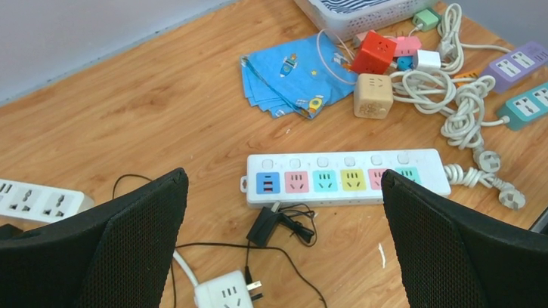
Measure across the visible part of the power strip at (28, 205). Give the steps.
Actual span ~ 5.1 cm
Edge pixels: (26, 220), (31, 184)
Span in pixels = sqrt((31 - 26)**2 + (220 - 184)**2) = 36 px
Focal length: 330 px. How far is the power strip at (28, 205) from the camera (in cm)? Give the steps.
Depth = focal length * actual span / span in pixels = 330 * 5.1 / 36 = 46.7 cm
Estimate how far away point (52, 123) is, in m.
0.56
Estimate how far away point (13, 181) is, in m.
0.47
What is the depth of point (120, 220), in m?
0.09
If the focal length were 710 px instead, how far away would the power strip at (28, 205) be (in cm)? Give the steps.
Depth = focal length * actual span / span in pixels = 710 * 5.1 / 36 = 100.6 cm
